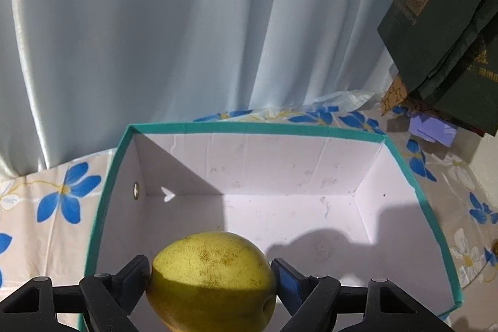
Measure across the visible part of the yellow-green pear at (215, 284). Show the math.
Real size ≈ 6.0 cm
Endpoints: (148, 284), (276, 284)
Apparent size = 276 - 148 = 128 px
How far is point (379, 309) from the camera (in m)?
0.069
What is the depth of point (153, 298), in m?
0.123
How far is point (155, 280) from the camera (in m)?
0.124
